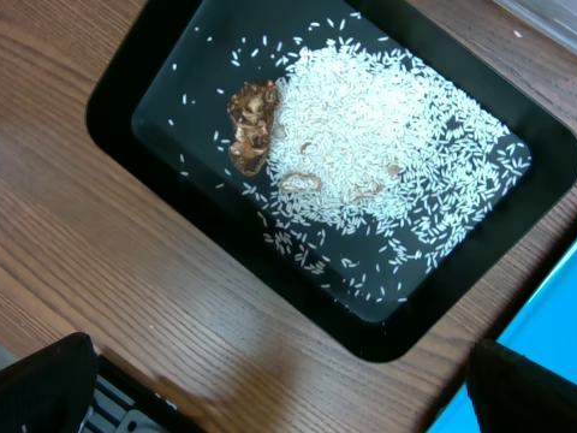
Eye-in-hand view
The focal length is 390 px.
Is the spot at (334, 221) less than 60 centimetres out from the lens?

yes

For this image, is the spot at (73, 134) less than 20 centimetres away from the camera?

no

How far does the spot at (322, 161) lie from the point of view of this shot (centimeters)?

27.5 centimetres

